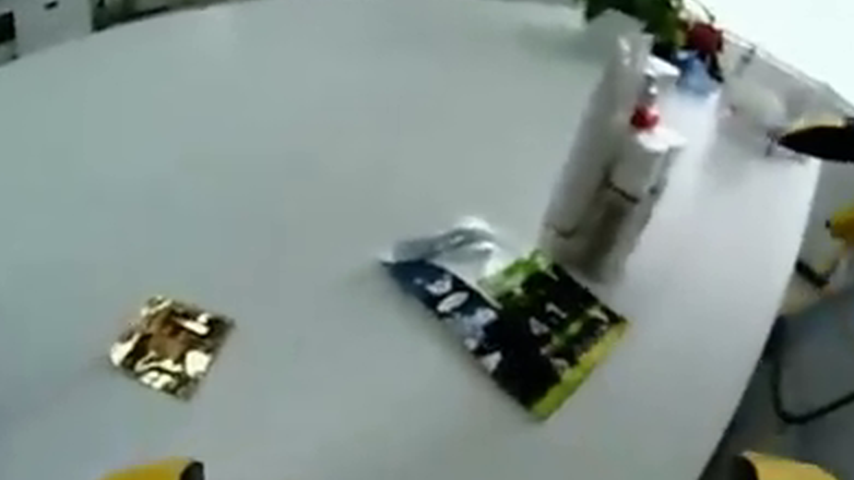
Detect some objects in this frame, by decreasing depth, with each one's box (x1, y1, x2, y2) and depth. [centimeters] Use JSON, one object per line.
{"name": "white bottle", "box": [570, 127, 684, 284], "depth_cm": 31.0}
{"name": "white bottle", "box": [539, 33, 651, 264], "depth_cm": 27.7}
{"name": "gold foil packet", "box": [109, 297, 234, 399], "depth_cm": 23.5}

